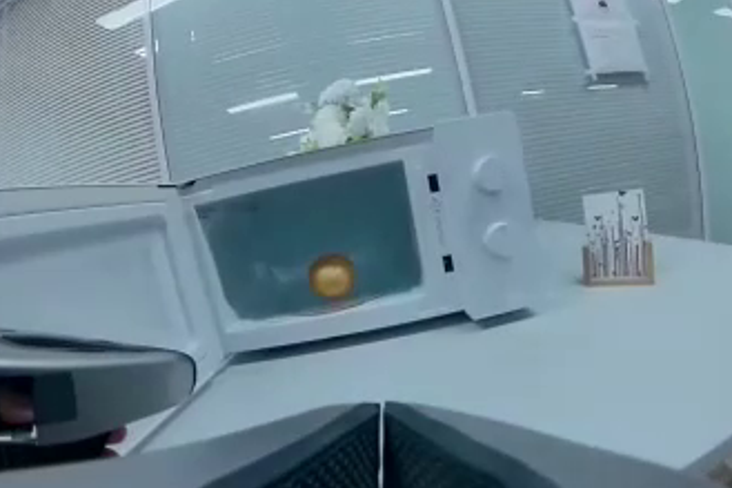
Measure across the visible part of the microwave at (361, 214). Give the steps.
Real size ≈ 23.4 cm
Opposite edges: (346, 145), (386, 326)
Apparent size = √((386 − 346)² + (326 − 145)²) = 185 px
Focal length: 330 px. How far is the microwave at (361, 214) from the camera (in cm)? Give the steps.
Distance from the camera = focal length × real size / apparent size = 330 × 23.4 / 185 = 41.7 cm
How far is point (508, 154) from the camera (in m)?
0.37
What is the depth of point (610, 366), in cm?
25.5
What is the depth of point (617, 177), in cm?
113.7
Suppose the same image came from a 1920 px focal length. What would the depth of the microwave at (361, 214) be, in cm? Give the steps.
Distance from the camera = focal length × real size / apparent size = 1920 × 23.4 / 185 = 242.9 cm
